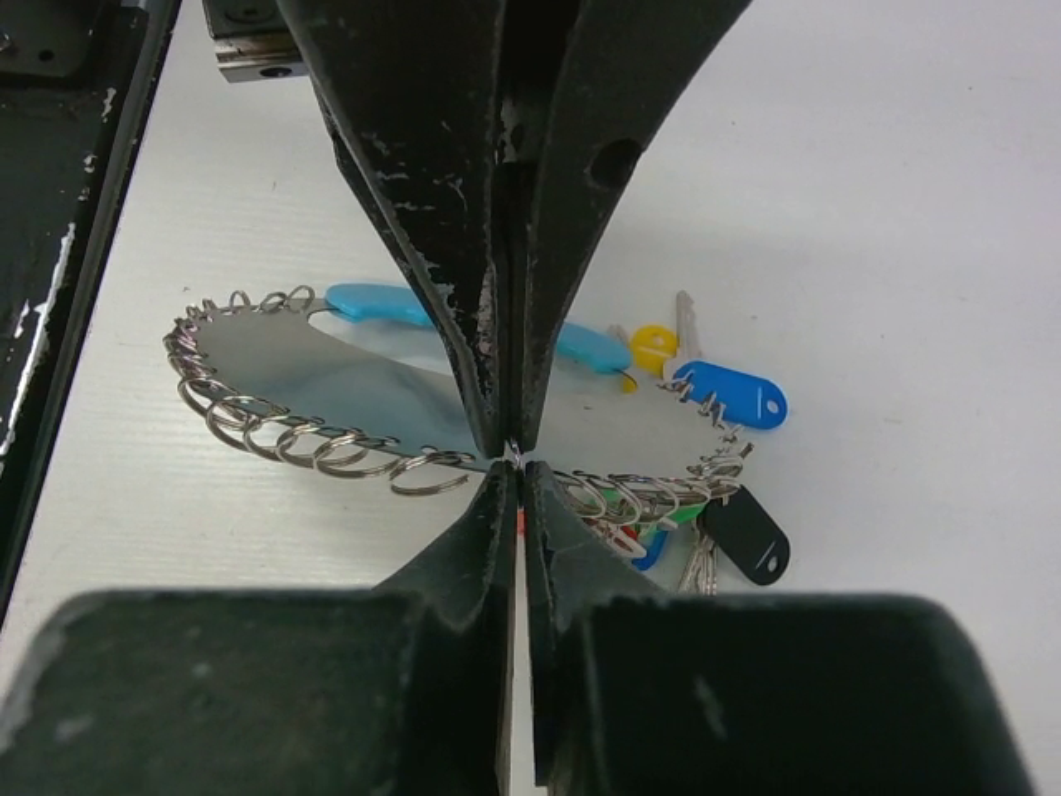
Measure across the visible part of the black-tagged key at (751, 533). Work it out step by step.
Real size ≈ 2.2 cm
Endpoints: (729, 556), (769, 516)
Size in the image = √((769 − 729)² + (556 − 516)²) = 57 px
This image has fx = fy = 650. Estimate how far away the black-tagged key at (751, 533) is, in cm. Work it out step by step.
Distance from the camera = focal length × real size ÷ size in the image = 650 × 2.2 ÷ 57 = 25.1 cm
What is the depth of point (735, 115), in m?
0.31
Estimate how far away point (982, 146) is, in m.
0.32
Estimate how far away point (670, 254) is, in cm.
28.2
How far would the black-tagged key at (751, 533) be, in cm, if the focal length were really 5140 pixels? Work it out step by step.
Distance from the camera = focal length × real size ÷ size in the image = 5140 × 2.2 ÷ 57 = 198.4 cm
